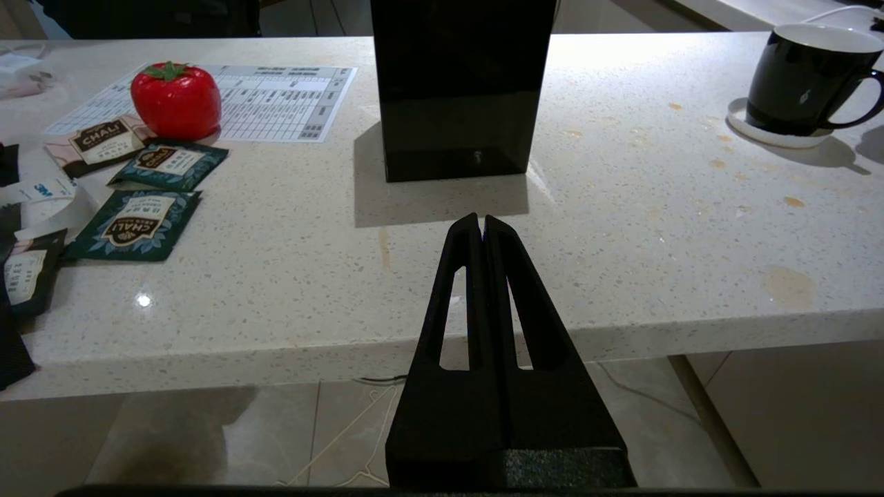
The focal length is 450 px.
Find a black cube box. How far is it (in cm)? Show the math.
Pixel: (458, 47)
Edge pixels: (379, 91), (539, 91)
Size in pixels = 539 - 379 = 160 px
True size ≈ 12.9 cm
Depth = focal length * true size / size in pixels = 450 * 12.9 / 160 = 36.3 cm
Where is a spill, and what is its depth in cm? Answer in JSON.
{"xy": [790, 287], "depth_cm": 32.3}
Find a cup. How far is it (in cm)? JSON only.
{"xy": [818, 57], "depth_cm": 42.0}
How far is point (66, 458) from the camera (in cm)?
100.2
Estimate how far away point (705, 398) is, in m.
1.14
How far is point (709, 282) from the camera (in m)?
0.33
